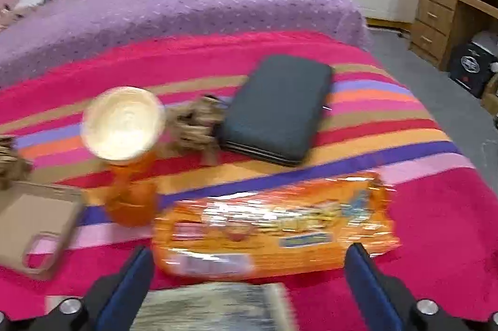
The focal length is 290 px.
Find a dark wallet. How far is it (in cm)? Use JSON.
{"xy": [272, 119], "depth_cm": 22.8}
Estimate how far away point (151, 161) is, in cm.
21.3
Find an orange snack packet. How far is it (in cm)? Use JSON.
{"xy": [301, 227], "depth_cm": 16.8}
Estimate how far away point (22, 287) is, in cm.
13.6
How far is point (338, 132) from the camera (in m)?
0.236
